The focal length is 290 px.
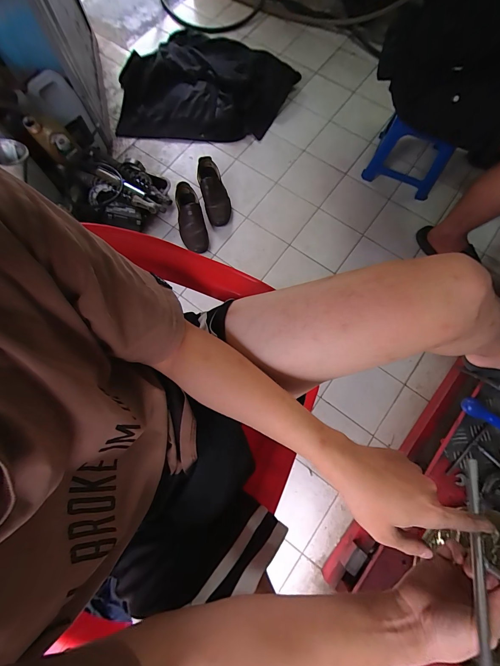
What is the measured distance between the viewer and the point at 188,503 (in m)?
0.364

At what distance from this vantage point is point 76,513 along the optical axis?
0.274m

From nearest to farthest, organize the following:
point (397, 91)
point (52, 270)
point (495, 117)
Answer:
1. point (52, 270)
2. point (495, 117)
3. point (397, 91)

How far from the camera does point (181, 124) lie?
1241mm

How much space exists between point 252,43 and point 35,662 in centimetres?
199.1

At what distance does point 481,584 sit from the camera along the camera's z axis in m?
0.282

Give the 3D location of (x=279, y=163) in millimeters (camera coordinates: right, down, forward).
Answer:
(119, -682, 1188)

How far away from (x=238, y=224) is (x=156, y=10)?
142.3cm

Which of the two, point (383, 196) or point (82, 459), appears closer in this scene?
point (82, 459)

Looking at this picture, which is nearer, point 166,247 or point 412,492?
point 412,492

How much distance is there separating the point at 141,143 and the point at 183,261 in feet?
3.542

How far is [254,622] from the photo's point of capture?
0.945ft

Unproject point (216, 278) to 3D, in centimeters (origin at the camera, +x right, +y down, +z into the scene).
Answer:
(-5.1, -8.2, 44.7)

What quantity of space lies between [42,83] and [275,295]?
115.6 centimetres

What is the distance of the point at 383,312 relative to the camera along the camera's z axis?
0.293 meters

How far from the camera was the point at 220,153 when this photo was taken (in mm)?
1208

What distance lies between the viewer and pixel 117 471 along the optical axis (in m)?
0.326

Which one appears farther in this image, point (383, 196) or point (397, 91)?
point (383, 196)

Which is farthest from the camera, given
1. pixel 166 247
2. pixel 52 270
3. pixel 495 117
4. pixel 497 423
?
pixel 495 117

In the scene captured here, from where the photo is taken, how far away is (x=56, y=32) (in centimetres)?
91.3

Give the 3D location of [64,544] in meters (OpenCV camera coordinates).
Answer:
(-0.157, 0.179, 0.250)

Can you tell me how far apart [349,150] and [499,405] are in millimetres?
1099
